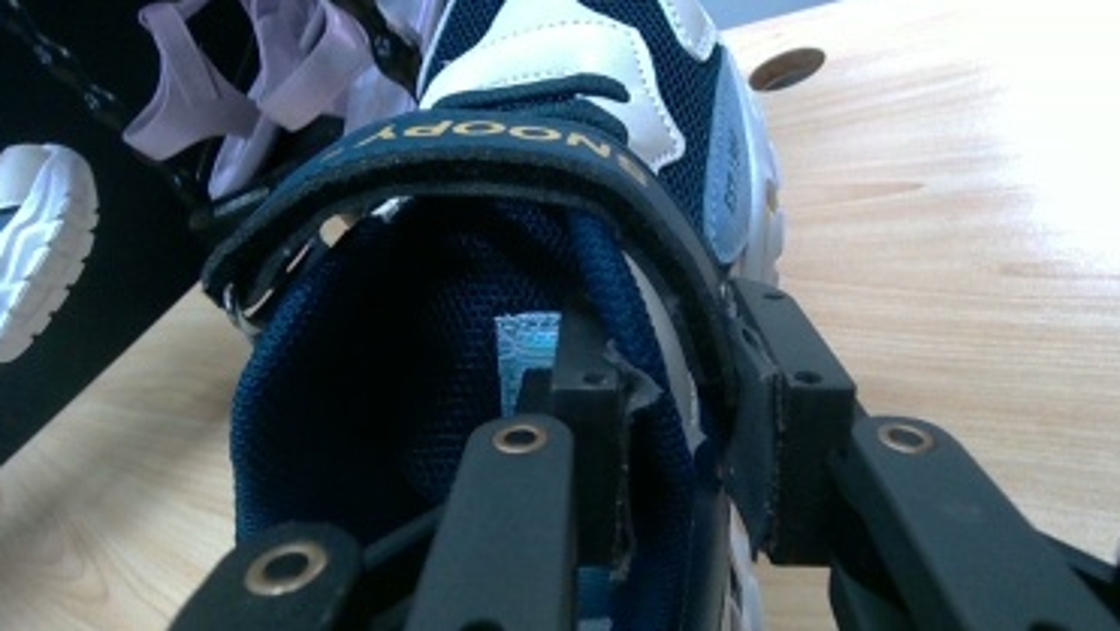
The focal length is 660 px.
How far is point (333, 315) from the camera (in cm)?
9.9
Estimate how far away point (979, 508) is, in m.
0.06
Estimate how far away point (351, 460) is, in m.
0.11
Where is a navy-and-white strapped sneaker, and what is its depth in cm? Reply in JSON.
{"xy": [572, 179], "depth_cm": 8.5}
